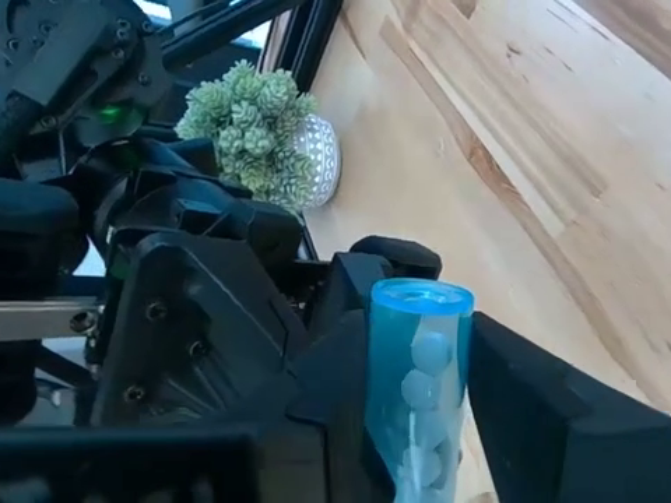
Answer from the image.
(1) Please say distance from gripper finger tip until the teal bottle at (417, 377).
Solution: 0.6 inches
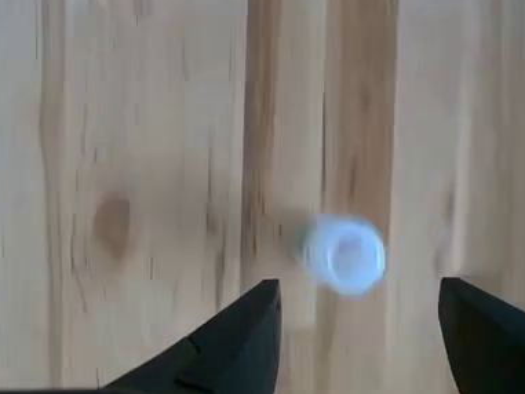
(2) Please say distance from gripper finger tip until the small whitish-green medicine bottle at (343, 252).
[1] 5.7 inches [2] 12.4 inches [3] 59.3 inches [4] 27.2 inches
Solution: 1
